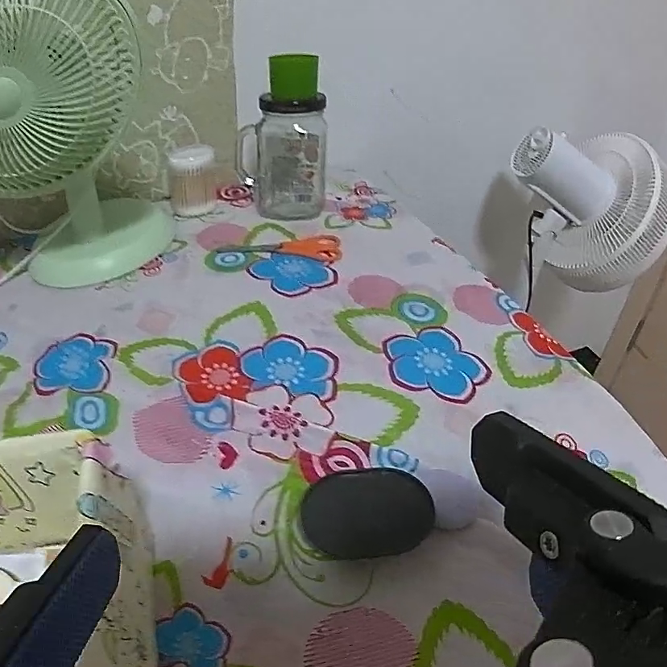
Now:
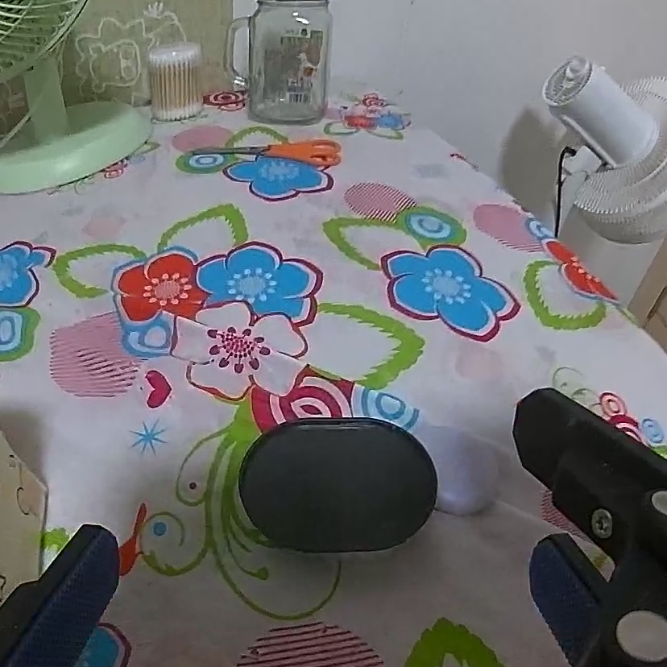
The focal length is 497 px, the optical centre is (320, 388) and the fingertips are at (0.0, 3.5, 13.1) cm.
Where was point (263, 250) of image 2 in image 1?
[290, 342]
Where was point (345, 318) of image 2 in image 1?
[359, 394]
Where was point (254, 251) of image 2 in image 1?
[283, 343]
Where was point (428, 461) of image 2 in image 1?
[427, 495]
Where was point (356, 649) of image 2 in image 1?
[388, 623]
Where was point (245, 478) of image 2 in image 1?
[303, 514]
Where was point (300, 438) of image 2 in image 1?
[338, 485]
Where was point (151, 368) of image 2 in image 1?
[221, 440]
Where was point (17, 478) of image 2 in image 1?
[141, 523]
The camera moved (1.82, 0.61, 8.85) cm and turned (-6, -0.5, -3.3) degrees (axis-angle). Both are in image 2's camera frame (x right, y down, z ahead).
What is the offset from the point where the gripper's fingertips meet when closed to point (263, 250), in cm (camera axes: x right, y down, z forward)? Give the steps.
Match in image 1: (290, 342)
Lens distortion: too large to triangulate
Estimated depth: about 29.5 cm
Right of the camera: about -3.5 cm
Down from the camera: about -8.4 cm
Offset = (right, down, depth) - fingertips = (-3.5, -8.4, 29.5) - (0.0, 3.5, 13.1) = (-3.5, -11.9, 16.4) cm
Between the fingers? no
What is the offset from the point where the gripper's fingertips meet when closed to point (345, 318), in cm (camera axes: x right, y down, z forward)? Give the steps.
Match in image 1: (359, 394)
Lens distortion: small
Without the rotation = (359, 394) rotated by (6, 0.5, 3.3) degrees = (365, 344)
Parallax in y = 344 - 318 = 26 px
Pixels from centre = 344 - 388 = -44 px
Depth = (focal length * move down - pixels from centre * move ahead) / parallax = (497 * 0.61 - (-44) * 8.85) / 26 = (303.17 - (-389.4)) / 26 = 692.57 / 26 = 26.6 cm
Right of the camera = (x - centre x) * depth / focal length = (345 - 320) * 26.6 / 497 = 1.3 cm
Down from the camera = (y - centre y) * depth / focal length = (318 - 388) * 26.6 / 497 = -3.7 cm
Offset = (right, down, depth) - fingertips = (1.3, -3.7, 26.6) - (0.0, 3.5, 13.1) = (1.3, -7.2, 13.5) cm
Between the fingers? no
